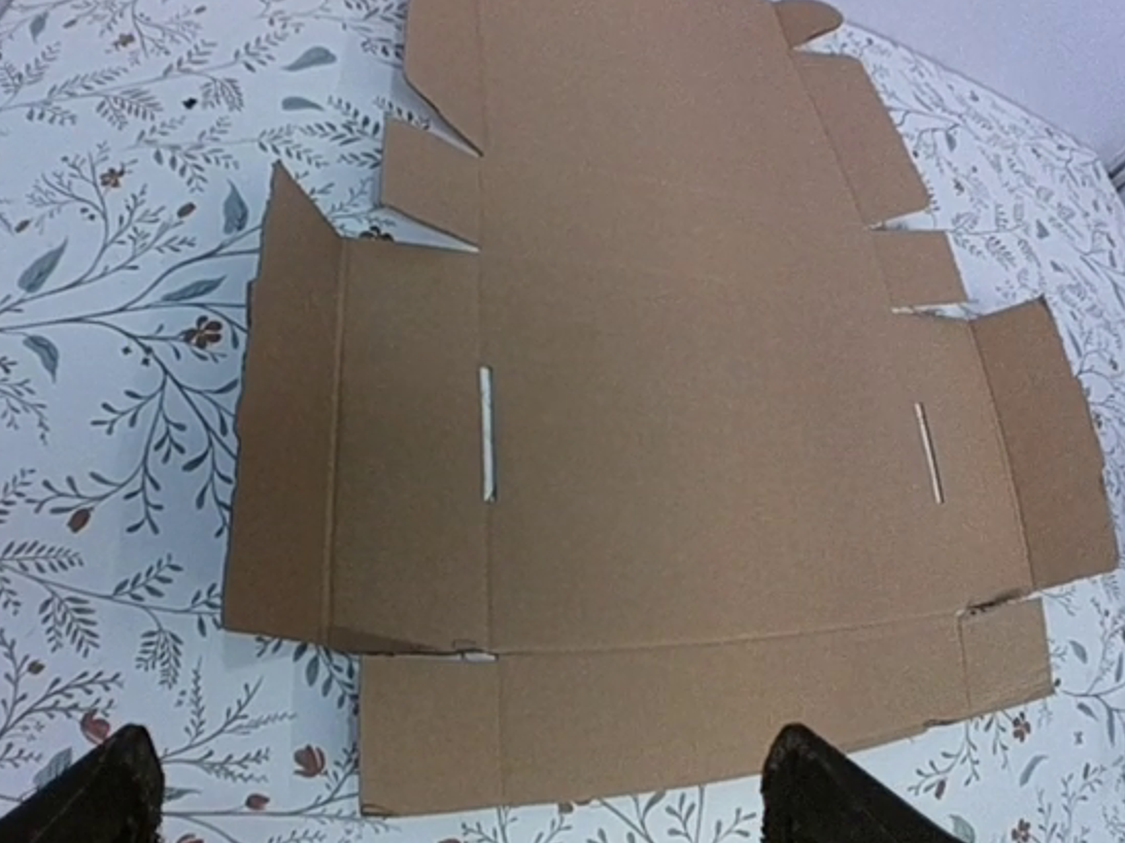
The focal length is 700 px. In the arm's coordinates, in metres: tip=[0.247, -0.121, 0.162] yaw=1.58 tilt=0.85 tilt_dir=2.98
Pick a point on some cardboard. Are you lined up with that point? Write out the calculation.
Cardboard: pixel (748, 497)
Spot straight below the gripper: (380, 730)
Error right in the image ≈ 0.164 m
Error up in the image ≈ 0.095 m
Image right, in the arm's axes = (cos(yaw), sin(yaw)) = (cos(1.58), sin(1.58)) = (-0.009, 1.000)
Image up, in the arm's axes = (-sin(yaw), cos(yaw)) = (-1.000, -0.009)
Move = error right × image right + error up × image up = 0.164 × (-0.009, 1.000) + 0.095 × (-1.000, -0.009) = (-0.096, 0.163) m
New position = tip + move = (0.247, -0.121) + (-0.096, 0.163) = (0.151, 0.042) m
Length of the move = √((-0.096)² + 0.163²) = 0.189 m
Lined up (within 0.02 m)? 0.189 ≥ 0.02, so no
